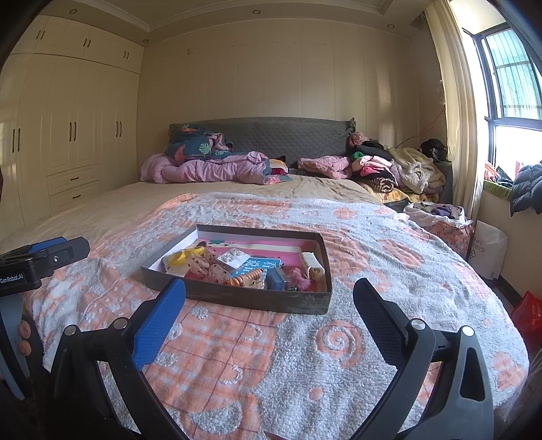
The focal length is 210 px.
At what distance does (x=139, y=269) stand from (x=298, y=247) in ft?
1.137

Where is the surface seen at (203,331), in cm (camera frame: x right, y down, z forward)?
(-8.7, 14.2, 23.5)

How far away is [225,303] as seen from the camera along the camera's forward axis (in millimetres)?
281

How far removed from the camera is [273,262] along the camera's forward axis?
40.3 centimetres

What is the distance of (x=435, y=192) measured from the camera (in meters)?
1.372

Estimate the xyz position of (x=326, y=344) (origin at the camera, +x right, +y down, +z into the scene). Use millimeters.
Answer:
(69, 149, 216)

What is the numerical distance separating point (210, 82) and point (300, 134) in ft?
4.531

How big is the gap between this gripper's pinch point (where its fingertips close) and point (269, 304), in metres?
0.162

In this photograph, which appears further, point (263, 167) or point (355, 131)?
point (355, 131)

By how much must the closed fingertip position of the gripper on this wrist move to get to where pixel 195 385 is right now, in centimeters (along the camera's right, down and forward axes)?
(-7.8, 13.5, 2.9)

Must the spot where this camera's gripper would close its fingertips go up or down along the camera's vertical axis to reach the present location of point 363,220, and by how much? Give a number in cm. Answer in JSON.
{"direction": "up", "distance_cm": 4.4}

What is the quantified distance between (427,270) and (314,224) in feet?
1.187

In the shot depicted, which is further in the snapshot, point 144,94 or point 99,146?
point 144,94

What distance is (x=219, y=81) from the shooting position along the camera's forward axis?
6.989ft

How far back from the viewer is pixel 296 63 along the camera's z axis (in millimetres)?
1955

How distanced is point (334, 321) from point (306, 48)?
2806 mm

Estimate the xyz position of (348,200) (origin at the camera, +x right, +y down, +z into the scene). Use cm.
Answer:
(39.4, -11.0, 98.3)

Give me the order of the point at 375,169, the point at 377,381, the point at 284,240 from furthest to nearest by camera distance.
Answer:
the point at 375,169 > the point at 284,240 > the point at 377,381

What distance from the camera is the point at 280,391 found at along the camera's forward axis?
6.34 inches

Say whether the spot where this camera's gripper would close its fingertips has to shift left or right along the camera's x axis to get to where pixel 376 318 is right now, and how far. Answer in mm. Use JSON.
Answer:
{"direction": "right", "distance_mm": 44}

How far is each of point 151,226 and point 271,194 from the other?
0.652 meters

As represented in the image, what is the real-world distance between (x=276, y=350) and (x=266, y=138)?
217.7 cm

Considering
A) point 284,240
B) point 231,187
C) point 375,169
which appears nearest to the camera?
point 284,240

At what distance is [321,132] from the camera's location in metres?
2.027

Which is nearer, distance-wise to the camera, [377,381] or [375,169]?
[377,381]

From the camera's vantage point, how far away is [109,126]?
1892 millimetres

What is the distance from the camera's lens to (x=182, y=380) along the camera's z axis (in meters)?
0.161
